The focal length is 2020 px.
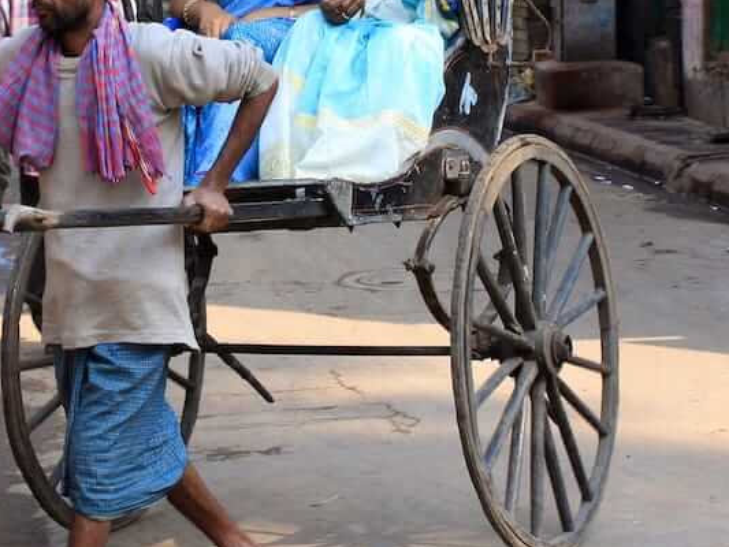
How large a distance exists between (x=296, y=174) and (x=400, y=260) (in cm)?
513

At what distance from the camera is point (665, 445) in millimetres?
6959

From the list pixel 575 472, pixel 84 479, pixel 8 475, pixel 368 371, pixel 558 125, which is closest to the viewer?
pixel 84 479

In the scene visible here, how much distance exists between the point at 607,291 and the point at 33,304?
1721 millimetres

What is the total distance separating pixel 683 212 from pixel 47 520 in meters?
7.62

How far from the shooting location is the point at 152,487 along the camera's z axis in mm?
4837

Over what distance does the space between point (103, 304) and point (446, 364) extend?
3.59m

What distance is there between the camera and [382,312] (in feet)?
30.9

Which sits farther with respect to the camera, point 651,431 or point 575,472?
point 651,431

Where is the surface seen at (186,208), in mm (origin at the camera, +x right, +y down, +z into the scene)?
(-408, -149, 4640)

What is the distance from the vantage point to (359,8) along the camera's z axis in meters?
6.02

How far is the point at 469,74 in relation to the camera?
6.25 metres

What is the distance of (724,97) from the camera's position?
1665 centimetres

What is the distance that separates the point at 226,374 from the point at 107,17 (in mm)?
3709

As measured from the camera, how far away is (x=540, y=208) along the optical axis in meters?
5.83

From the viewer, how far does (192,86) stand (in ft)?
15.9

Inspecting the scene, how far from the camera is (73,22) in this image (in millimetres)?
4738

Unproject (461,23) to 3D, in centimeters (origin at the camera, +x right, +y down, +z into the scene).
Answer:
(30, -76, 614)

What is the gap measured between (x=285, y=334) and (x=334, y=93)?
324cm

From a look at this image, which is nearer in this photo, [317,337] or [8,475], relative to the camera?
[8,475]

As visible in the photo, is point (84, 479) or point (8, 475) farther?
point (8, 475)

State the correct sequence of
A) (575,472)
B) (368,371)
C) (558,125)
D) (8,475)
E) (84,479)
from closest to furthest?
(84,479) → (575,472) → (8,475) → (368,371) → (558,125)

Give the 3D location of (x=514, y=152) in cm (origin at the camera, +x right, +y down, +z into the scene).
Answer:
(41, -33, 557)
